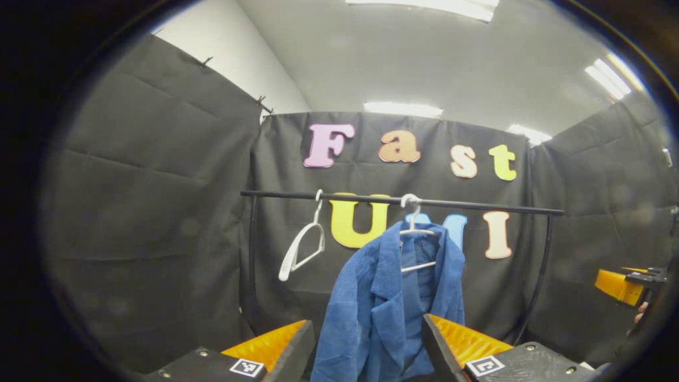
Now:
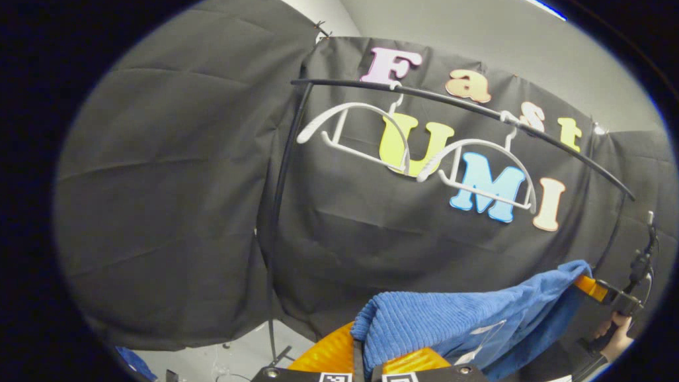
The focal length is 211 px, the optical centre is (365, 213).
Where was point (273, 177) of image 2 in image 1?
[245, 266]
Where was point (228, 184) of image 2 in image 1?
[210, 273]
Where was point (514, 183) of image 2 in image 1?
[458, 226]
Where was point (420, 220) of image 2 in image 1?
hidden
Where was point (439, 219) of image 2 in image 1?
hidden
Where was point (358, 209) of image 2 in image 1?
[323, 282]
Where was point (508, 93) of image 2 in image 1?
[437, 142]
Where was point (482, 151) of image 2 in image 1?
[420, 208]
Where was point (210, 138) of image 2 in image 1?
[187, 234]
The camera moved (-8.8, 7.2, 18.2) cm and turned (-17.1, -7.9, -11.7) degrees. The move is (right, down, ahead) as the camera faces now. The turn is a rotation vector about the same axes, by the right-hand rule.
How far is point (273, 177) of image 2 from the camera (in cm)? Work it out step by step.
In image 1: (245, 266)
Lens distortion: too large to triangulate
Depth: about 102.3 cm
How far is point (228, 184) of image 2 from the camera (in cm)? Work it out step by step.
In image 1: (210, 273)
Lens distortion: too large to triangulate
Depth: about 82.7 cm
